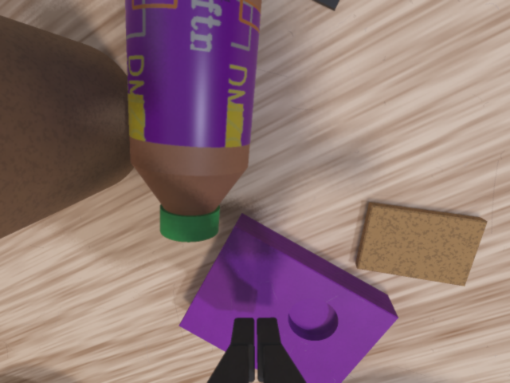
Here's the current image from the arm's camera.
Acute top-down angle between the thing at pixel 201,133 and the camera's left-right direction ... 85°
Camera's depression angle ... 72°
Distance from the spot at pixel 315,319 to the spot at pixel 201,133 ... 13 cm
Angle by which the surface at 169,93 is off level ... 3°
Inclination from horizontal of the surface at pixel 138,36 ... 28°
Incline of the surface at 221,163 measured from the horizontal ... 46°
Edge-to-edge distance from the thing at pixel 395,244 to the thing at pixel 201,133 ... 7 cm
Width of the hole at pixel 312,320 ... 3 cm
